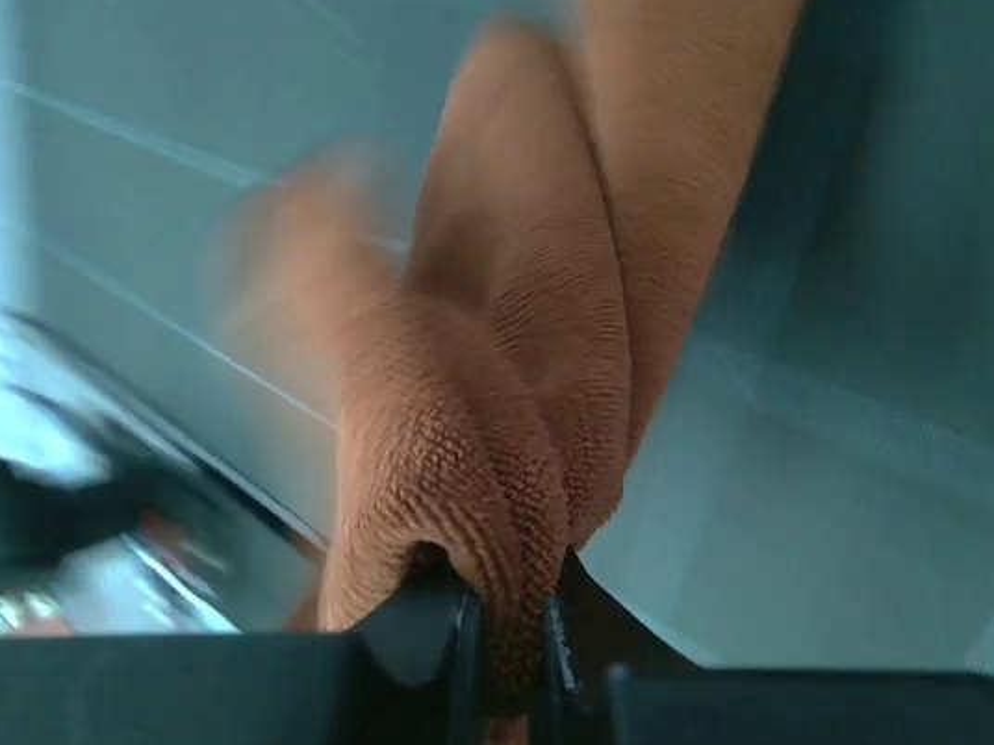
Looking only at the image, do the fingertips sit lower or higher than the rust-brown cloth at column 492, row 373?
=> lower
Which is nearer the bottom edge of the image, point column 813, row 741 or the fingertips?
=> point column 813, row 741
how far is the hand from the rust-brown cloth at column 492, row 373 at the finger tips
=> 0.041 metres
